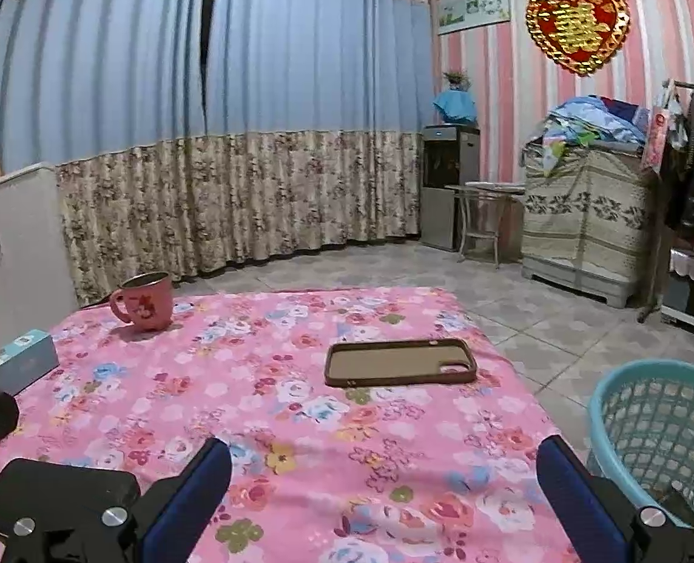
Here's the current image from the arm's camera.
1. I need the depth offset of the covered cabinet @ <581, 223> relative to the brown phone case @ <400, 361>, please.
4.5 feet
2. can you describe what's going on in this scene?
a gripper is held over a surface covered in a pink flowery cloth, with a mug and a phone case resting on it. behind it is a tiled room with long curtains, a striped wall and a cabinet with a pile of fabric on top. a plastic basket sits off to the right.
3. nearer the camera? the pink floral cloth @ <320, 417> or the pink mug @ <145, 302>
the pink floral cloth
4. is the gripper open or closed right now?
it's open, with its two fingers spread wide apart.
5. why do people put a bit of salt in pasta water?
to season the pasta as it cooks
